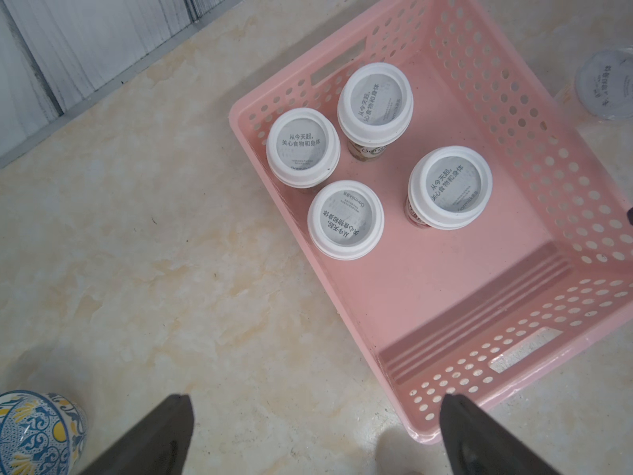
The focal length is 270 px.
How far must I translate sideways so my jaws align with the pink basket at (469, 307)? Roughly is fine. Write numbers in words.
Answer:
right: eighteen centimetres
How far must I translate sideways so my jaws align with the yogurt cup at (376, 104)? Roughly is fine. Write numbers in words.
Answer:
right: seven centimetres
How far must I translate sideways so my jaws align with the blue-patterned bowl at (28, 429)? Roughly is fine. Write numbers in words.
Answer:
left: thirty-four centimetres
